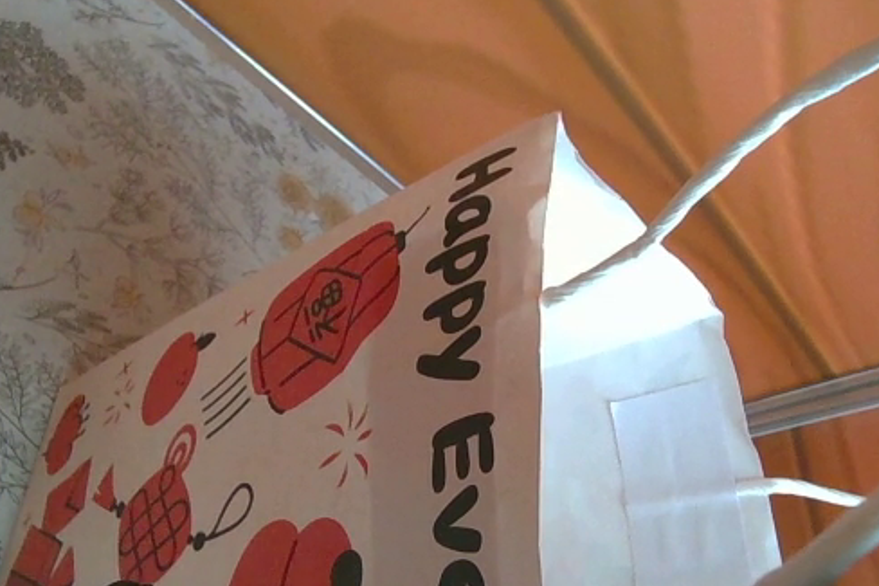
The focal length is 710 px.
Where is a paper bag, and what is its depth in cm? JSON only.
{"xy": [391, 485], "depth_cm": 14.6}
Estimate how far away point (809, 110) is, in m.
0.548
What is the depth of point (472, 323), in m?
0.143
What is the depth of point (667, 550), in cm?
22.7
